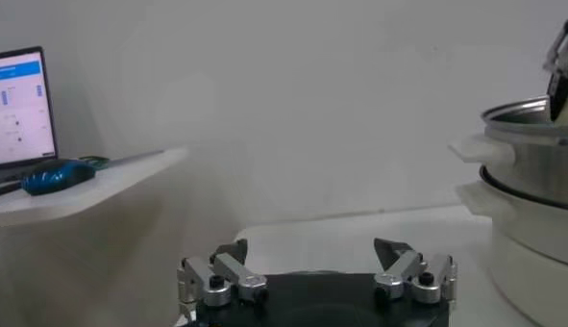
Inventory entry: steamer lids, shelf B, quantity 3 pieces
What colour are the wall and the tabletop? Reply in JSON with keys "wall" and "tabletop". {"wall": "grey", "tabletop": "white"}
What's the 3D distance point (300, 109) to the laptop at pixel (18, 106)? Measure in inches. Tell me briefly. About 23.4 in.
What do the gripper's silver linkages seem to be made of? They seem to be made of metal.
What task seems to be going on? A robot gripper seems to be working at a table near a stacked pot, perhaps for a kitchen task.
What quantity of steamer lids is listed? The listed quantity is 3 pieces.
